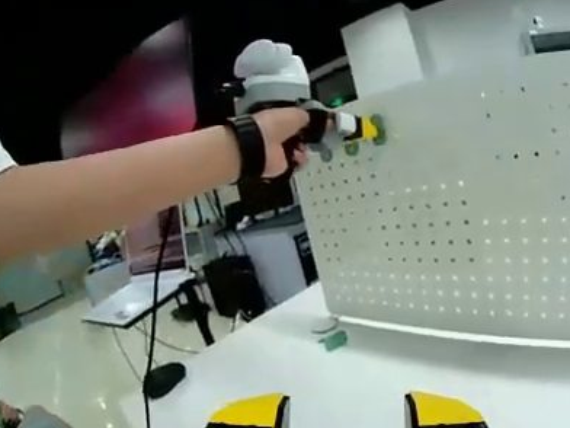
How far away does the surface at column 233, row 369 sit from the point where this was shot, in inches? 19.0
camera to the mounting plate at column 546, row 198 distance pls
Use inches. 10.0
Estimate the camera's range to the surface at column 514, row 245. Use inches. 11.6
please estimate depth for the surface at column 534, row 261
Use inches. 10.8
